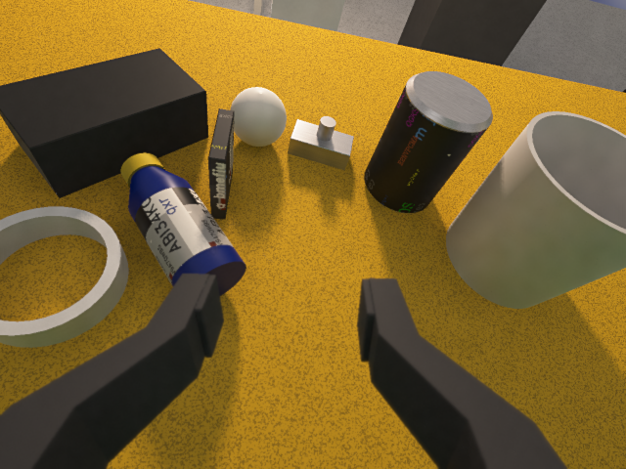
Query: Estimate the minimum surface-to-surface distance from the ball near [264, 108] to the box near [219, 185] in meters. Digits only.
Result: 0.028
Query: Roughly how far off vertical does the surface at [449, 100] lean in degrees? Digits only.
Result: 90
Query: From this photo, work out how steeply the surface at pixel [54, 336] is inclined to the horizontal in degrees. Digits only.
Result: 90
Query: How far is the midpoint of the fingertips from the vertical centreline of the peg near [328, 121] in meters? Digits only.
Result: 0.235
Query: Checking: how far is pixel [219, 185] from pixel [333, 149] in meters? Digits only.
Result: 0.133
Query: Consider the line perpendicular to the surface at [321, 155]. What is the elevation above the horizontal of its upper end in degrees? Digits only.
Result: 0
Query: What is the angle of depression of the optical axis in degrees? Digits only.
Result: 54
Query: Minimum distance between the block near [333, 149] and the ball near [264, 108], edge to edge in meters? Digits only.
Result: 0.009
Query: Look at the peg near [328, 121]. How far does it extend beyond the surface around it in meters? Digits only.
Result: 0.018
